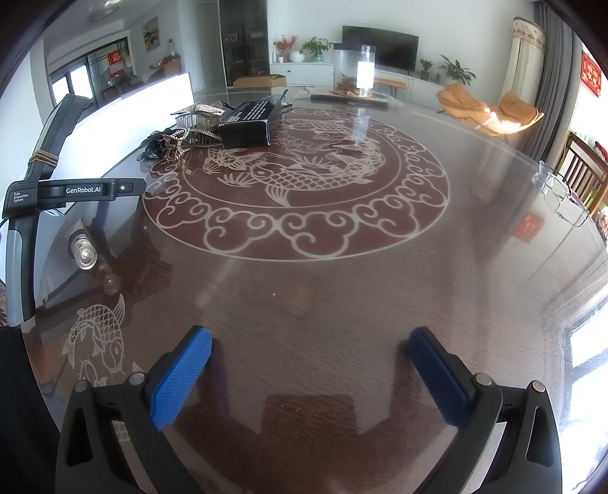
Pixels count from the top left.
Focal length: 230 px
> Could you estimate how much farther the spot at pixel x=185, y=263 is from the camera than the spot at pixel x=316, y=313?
0.8 in.
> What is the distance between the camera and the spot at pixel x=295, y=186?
7.7 in.
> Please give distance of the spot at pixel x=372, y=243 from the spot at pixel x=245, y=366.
4.4 in.
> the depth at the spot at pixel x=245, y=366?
4.2 in.
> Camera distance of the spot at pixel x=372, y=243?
6.1 in.
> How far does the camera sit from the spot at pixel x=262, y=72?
95.4 in.
